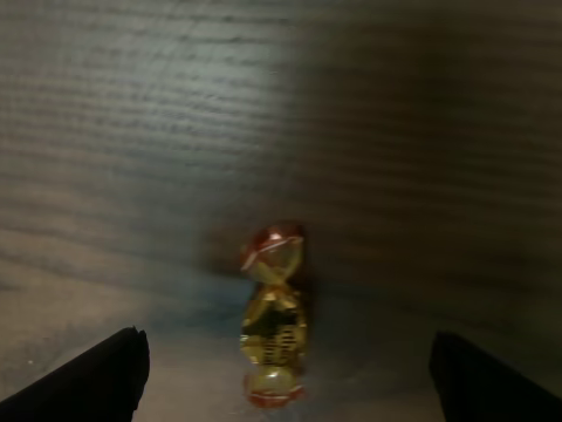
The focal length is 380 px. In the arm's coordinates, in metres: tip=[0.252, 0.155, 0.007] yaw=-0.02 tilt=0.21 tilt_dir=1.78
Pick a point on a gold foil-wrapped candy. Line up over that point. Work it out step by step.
Gold foil-wrapped candy: at (274, 319)
Where the gripper would land: (298, 302)
Error right in the image: about -0.007 m
Error up in the image: about -0.005 m
Image right, in the arm's axes = (cos(yaw), sin(yaw)) = (cos(-0.02), sin(-0.02)) = (1.000, -0.020)
Image up, in the arm's axes = (-sin(yaw), cos(yaw)) = (0.020, 1.000)
Move = error right * image right + error up * image up = -0.007 * (1.000, -0.020) + (-0.005) * (0.020, 1.000) = (-0.007, -0.005) m
Goal = tip + move = (0.252, 0.155) + (-0.007, -0.005) = (0.245, 0.150) m
Length of the move = sqrt((-0.007)^2 + (-0.005)^2) = 0.009 m
Already lined up (within 0.02 m)? 0.009 < 0.02, so yes
